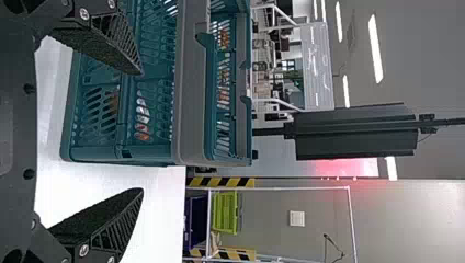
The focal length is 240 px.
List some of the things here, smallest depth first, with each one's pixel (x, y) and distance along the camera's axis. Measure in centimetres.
- teal plastic crate: [212, 127], 31.1 cm
- teal plastic crate: [112, 116], 36.4 cm
- black metal post: [405, 125], 135.8 cm
- black metal post: [279, 130], 152.4 cm
- green plastic bin: [225, 205], 194.0 cm

